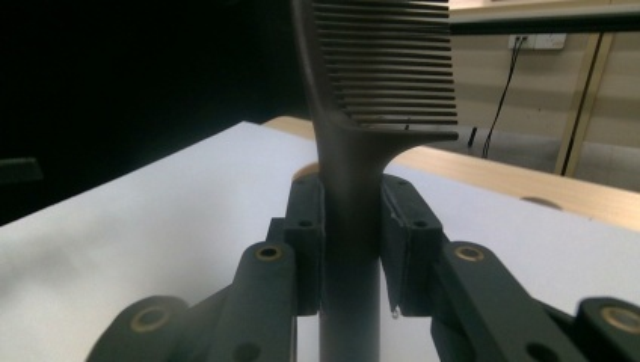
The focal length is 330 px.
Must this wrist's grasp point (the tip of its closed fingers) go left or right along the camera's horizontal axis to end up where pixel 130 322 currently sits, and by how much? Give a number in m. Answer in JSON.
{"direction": "left", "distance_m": 0.041}

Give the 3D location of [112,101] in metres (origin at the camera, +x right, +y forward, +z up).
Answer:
(-0.459, 0.725, 0.178)

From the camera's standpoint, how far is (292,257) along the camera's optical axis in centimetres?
6.9

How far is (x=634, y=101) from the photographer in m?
1.08

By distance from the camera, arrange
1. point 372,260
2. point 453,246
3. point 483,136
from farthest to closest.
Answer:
point 483,136
point 372,260
point 453,246

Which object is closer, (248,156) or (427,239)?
(427,239)

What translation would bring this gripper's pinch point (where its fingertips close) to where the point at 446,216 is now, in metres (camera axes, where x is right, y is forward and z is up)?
(0.126, 0.235, -0.029)

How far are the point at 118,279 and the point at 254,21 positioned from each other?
0.96m

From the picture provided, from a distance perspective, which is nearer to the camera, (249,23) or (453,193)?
(453,193)

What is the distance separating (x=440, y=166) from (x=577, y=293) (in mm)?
250

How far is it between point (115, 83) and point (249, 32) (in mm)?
482

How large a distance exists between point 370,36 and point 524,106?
1479 millimetres

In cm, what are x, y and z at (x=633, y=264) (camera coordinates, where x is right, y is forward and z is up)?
(25.4, 26.4, -6.7)

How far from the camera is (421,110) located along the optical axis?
0.282ft

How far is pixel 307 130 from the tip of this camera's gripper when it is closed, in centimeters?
55.4

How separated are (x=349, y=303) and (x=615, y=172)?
1.74 m

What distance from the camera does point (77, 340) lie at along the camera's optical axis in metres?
0.28

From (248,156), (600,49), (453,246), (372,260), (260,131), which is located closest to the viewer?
(453,246)

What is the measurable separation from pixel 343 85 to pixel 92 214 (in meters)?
0.50

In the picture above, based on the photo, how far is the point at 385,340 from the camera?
241 mm

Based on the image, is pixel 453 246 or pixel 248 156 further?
pixel 248 156

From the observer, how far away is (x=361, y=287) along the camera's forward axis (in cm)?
9.2

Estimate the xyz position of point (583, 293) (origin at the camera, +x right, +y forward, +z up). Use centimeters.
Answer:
(20.3, 24.9, -8.6)

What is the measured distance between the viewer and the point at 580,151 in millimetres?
1271

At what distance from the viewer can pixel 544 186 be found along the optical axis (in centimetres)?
39.8

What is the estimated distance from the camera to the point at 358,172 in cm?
8.5

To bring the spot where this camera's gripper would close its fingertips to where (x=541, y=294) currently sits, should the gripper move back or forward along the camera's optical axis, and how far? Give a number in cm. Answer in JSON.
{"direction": "forward", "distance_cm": 14.0}
